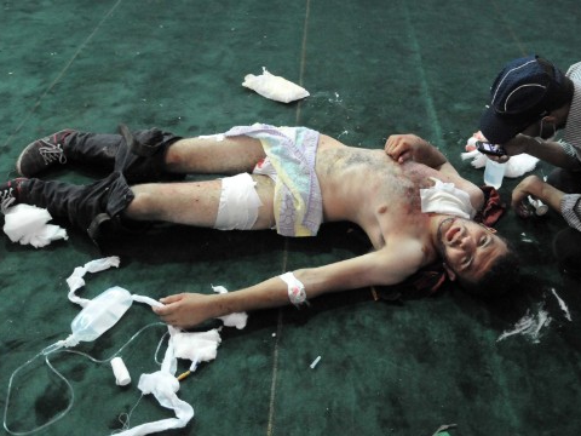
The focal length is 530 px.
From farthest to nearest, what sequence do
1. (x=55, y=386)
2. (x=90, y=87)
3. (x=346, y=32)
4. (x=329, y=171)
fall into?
1. (x=346, y=32)
2. (x=90, y=87)
3. (x=329, y=171)
4. (x=55, y=386)

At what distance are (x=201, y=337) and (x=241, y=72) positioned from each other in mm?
1989

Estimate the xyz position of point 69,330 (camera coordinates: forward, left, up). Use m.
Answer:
(2.10, 0.85, -0.43)

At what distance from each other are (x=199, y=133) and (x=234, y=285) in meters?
1.06

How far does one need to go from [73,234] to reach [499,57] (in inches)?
119

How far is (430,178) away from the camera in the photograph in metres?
2.28

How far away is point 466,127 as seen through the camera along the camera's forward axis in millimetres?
3054

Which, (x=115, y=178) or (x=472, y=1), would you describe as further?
(x=472, y=1)

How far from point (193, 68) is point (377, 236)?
6.32ft

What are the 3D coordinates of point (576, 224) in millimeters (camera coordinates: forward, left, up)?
(2111, -1185, -28)

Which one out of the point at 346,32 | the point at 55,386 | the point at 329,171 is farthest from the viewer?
the point at 346,32

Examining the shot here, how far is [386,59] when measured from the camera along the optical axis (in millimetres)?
3629

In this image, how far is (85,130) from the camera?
300cm

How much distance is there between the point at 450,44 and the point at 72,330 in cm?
315

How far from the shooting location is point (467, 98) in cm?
328

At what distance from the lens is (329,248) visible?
2405 mm

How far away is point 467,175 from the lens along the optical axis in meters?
2.79

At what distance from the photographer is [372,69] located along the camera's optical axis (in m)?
3.53

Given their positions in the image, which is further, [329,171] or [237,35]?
[237,35]

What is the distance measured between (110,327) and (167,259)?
1.25 ft

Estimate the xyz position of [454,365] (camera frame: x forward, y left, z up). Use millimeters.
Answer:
(2013, -637, -572)

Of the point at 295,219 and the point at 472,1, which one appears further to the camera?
the point at 472,1

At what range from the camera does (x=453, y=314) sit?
7.13 ft
